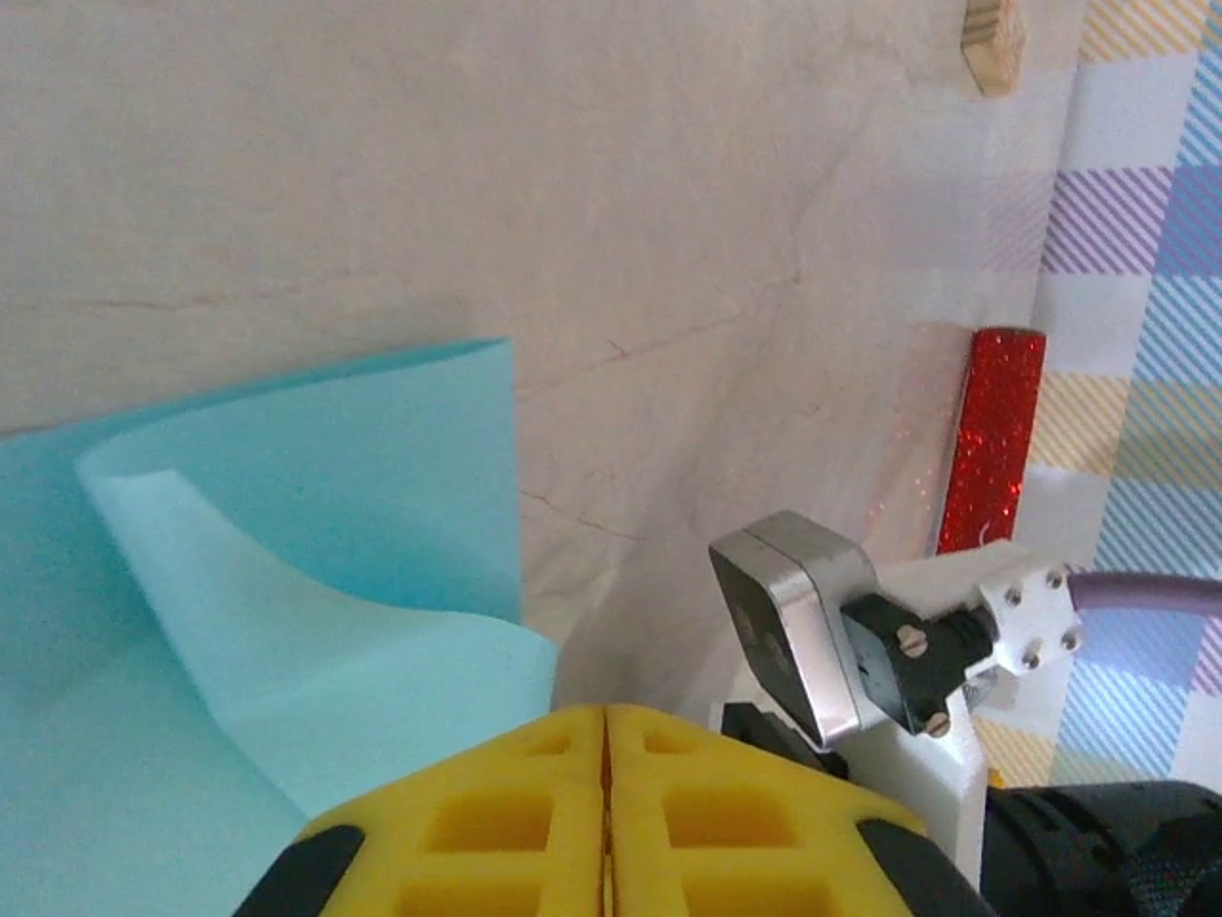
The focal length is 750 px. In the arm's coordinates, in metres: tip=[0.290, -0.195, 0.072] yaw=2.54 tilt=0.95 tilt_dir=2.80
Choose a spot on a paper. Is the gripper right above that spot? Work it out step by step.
Paper: pixel (308, 524)
Going straight down, the gripper lands at: (369, 641)
Gap right in the image ≈ -0.003 m
Gap up in the image ≈ 0.019 m
Image right, in the arm's axes = (cos(yaw), sin(yaw)) = (cos(2.54), sin(2.54)) = (-0.824, 0.566)
Image up, in the arm's axes = (-sin(yaw), cos(yaw)) = (-0.566, -0.824)
Move = gap right × image right + gap up × image up = -0.003 × (-0.824, 0.566) + 0.019 × (-0.566, -0.824) = (-0.008, -0.017) m
New position = tip + move = (0.290, -0.195) + (-0.008, -0.017) = (0.282, -0.212) m
Length of the move = √((-0.008)² + (-0.017)²) = 0.019 m
Lined up (within 0.02 m)? 0.019 < 0.02, so yes
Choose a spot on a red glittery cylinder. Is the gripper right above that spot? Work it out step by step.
Red glittery cylinder: pixel (1007, 354)
Going straight down, the gripper lands at: (369, 641)
Gap right in the image ≈ 0.433 m
Gap up in the image ≈ 0.009 m
Image right, in the arm's axes = (cos(yaw), sin(yaw)) = (cos(2.54), sin(2.54)) = (-0.824, 0.566)
Image up, in the arm's axes = (-sin(yaw), cos(yaw)) = (-0.566, -0.824)
Move = gap right × image right + gap up × image up = 0.433 × (-0.824, 0.566) + 0.009 × (-0.566, -0.824) = (-0.362, 0.238) m
New position = tip + move = (0.290, -0.195) + (-0.362, 0.238) = (-0.072, 0.043) m
Length of the move = √((-0.362)² + 0.238²) = 0.433 m
Lined up (within 0.02 m)? 0.433 ≥ 0.02, so no
